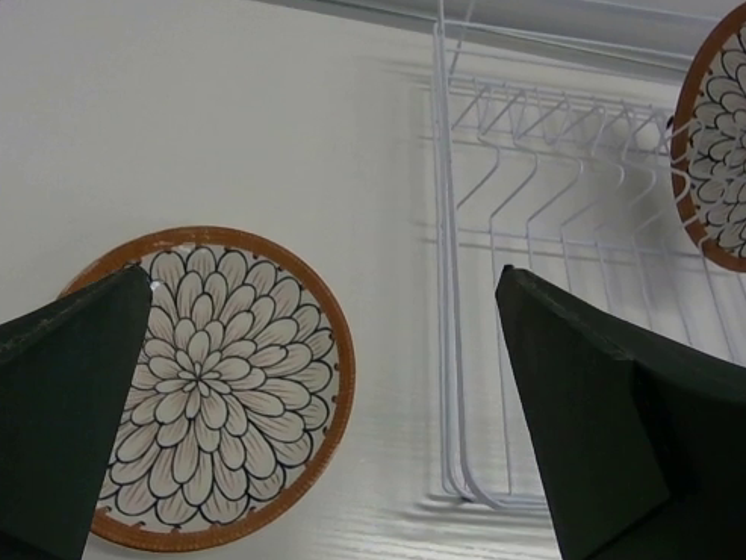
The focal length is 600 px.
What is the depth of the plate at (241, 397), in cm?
38.8
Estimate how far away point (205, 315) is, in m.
0.420
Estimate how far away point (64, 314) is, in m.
0.110
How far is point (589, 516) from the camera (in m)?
0.096
